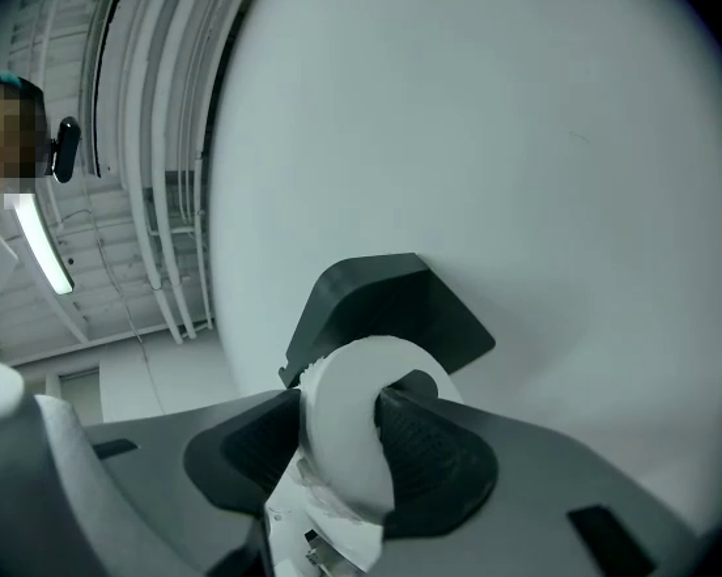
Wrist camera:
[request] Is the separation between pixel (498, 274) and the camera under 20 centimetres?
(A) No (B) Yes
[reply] (B) Yes
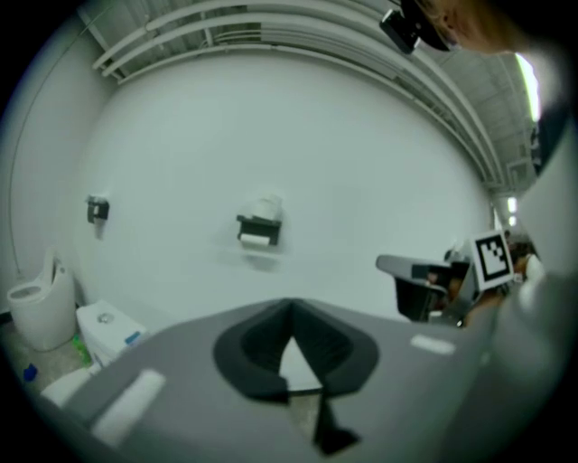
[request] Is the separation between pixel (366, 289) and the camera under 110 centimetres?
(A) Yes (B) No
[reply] (A) Yes
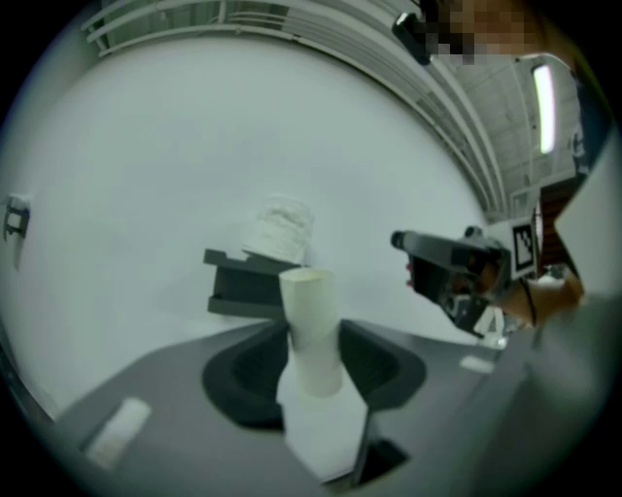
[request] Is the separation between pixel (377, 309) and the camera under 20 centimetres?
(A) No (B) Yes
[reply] (A) No
